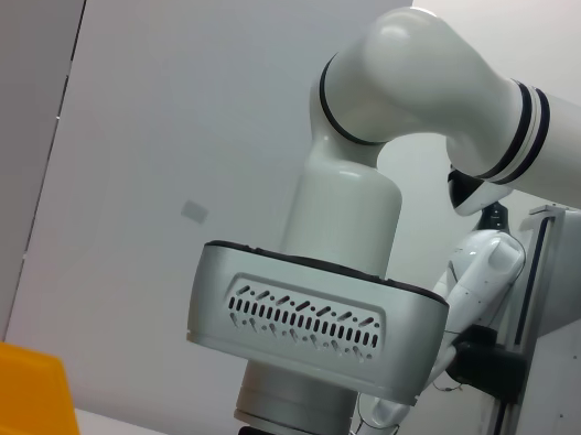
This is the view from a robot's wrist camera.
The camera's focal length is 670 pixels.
Estimate how far from the lens the surface at (552, 344) is. Measure in m. A rough figure will do.
1.9 meters.
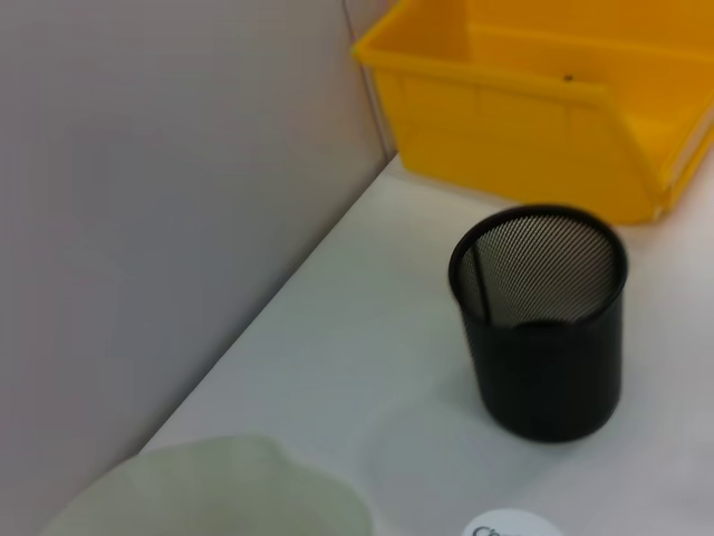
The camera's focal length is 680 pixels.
Estimate how far from the lens the bin located at (524, 123) is. Measure in m. A rough figure will do.
0.4 meters.
